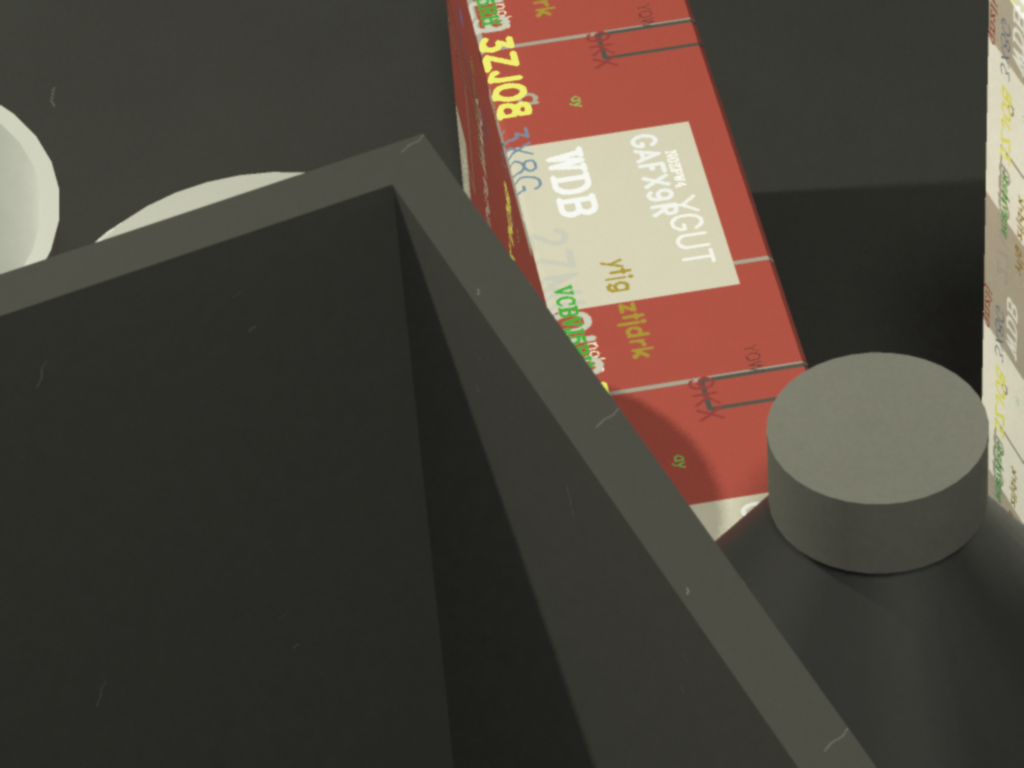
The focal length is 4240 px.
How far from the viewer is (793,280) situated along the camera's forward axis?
803mm

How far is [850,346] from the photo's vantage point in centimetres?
78.8

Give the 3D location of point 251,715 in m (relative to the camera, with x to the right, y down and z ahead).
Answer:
(-0.033, 0.041, 0.530)

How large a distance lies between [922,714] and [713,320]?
0.113 meters

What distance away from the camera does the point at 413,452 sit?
51.4cm

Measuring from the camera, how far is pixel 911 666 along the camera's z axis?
1.887ft

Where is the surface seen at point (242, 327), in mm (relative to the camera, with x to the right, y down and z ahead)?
(-31, -7, 490)

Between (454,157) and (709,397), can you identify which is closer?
(709,397)

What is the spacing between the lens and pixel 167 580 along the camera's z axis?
1.672 ft

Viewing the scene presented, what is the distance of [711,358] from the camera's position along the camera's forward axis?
0.665m

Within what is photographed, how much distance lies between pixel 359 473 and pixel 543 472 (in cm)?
5.1

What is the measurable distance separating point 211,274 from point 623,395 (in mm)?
185

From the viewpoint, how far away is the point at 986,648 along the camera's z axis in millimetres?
578

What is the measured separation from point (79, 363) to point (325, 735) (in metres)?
0.077

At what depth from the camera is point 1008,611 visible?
58.1cm

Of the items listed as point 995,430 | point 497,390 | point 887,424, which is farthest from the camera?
point 995,430

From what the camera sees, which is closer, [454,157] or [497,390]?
[497,390]

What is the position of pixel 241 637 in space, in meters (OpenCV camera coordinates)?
(-0.033, 0.031, 0.521)

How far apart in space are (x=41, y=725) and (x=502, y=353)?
87mm

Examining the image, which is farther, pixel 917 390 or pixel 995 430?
pixel 995 430

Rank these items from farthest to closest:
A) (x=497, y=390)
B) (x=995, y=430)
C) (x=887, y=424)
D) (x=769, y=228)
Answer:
(x=769, y=228), (x=995, y=430), (x=887, y=424), (x=497, y=390)

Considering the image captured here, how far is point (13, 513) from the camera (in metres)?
0.492

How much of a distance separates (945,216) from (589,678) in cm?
35.1
